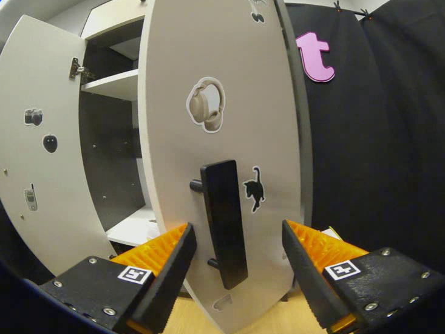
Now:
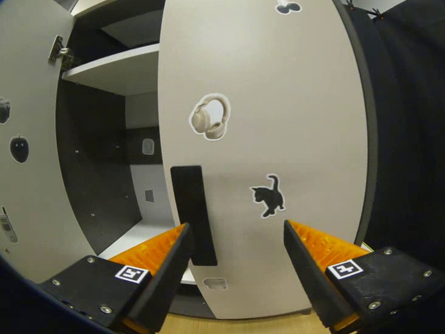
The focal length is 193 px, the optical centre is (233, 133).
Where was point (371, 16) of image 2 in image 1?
[359, 17]
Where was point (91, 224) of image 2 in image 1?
[102, 204]
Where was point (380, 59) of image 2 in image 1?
[364, 61]
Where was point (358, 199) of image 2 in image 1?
[299, 182]
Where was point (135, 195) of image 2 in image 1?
[140, 183]
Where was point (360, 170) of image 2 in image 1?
[297, 158]
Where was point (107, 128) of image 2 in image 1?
[117, 128]
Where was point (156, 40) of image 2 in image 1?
hidden
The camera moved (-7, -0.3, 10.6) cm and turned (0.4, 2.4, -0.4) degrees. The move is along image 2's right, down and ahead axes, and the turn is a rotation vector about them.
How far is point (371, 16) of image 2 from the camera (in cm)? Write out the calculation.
In image 1: (359, 17)
Lens distortion: too large to triangulate
Estimated depth ~ 67.5 cm
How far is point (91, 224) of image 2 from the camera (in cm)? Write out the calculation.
In image 1: (102, 204)
Lens distortion: too large to triangulate
Estimated depth ~ 31.0 cm
